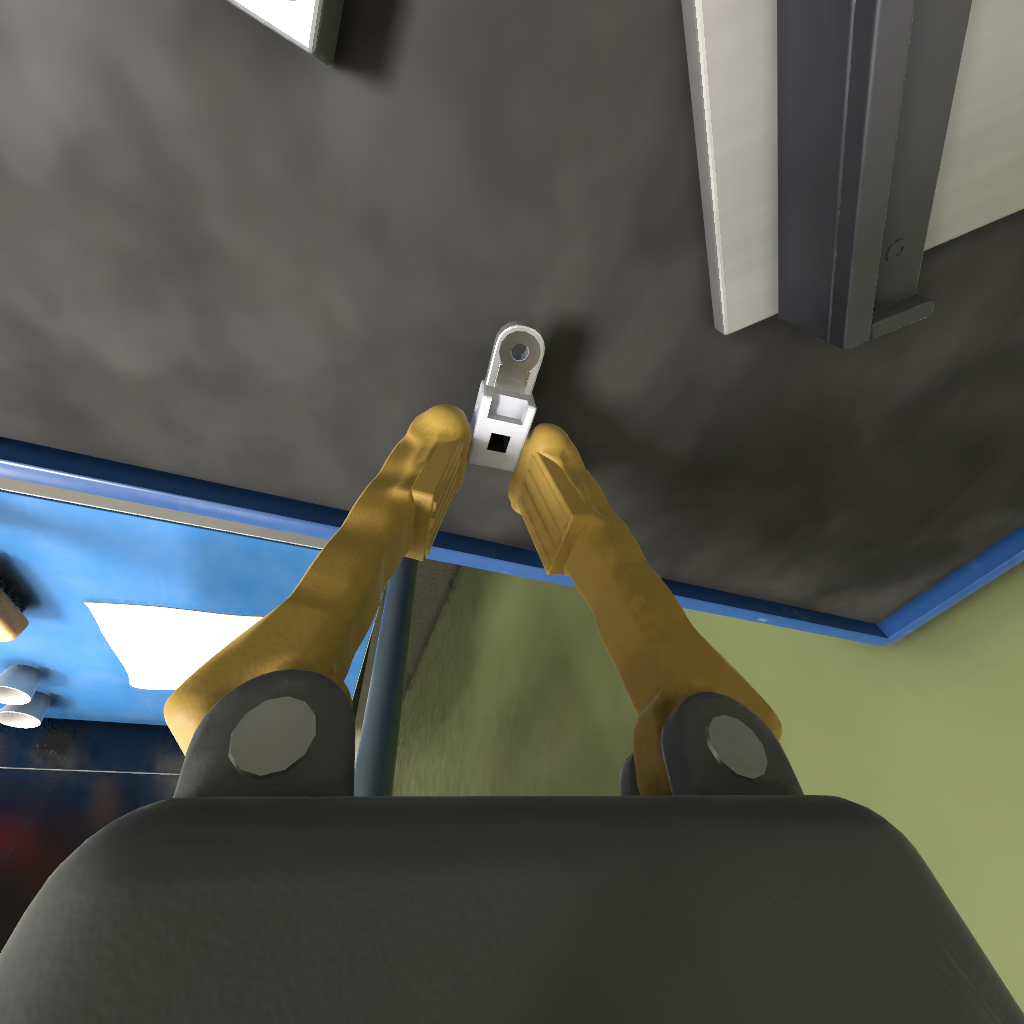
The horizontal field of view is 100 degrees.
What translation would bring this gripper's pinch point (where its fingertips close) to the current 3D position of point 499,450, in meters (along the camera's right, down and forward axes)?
(0.003, 0.000, -0.009)

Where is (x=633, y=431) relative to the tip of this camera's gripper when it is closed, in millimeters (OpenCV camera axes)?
(54, -13, 28)

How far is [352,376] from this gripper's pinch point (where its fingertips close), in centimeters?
5.4

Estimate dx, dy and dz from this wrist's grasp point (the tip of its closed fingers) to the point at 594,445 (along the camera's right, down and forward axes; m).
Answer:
(0.039, -0.008, 0.031)

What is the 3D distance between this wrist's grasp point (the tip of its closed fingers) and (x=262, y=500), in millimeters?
96

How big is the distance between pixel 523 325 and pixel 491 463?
0.128 feet

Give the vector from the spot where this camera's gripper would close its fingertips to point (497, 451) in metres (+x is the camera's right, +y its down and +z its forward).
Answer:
(0.003, 0.000, -0.010)

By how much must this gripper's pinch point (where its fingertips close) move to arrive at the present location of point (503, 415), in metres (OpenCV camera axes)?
(0.004, -0.010, -0.013)

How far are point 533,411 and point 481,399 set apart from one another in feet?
0.048

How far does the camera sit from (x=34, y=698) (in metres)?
0.503

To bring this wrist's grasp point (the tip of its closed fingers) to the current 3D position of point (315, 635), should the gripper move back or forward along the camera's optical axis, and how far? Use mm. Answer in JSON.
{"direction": "back", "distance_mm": 70}

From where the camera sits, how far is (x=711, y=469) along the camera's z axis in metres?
0.178

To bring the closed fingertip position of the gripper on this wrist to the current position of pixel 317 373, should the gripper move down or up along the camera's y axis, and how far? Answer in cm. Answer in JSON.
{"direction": "up", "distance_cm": 2.7}

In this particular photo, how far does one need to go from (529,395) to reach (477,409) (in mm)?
16

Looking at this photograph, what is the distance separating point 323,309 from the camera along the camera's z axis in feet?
0.415

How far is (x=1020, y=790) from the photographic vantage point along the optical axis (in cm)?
20.9

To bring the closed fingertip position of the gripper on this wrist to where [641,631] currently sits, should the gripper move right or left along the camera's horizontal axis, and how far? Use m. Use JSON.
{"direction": "right", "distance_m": 0.033}

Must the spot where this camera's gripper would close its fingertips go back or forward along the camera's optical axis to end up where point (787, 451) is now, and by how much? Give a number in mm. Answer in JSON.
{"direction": "forward", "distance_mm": 41}

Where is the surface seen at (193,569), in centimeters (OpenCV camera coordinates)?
(-30.4, 5.5, 40.5)

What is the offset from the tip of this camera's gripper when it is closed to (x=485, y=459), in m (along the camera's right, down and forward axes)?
(-0.001, 0.002, -0.008)
